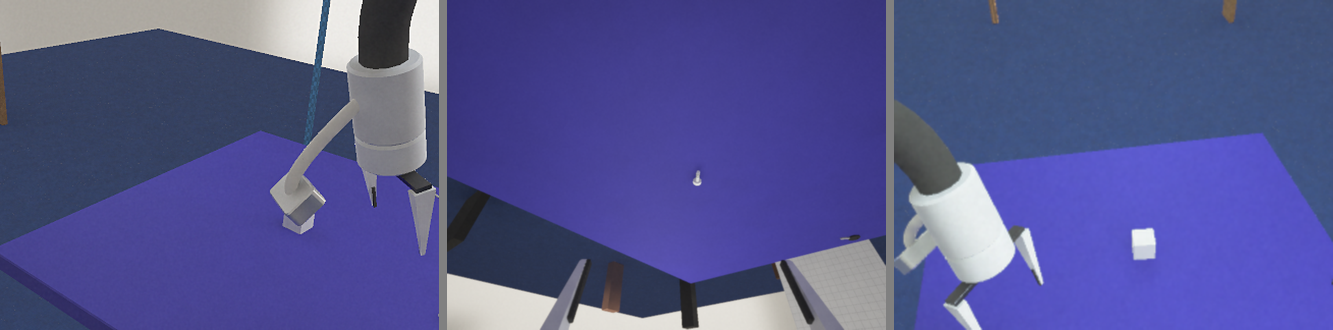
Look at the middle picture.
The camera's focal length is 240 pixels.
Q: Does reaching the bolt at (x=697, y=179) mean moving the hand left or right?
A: Should be right.
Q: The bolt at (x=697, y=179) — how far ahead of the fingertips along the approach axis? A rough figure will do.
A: About 21 cm, forward only.
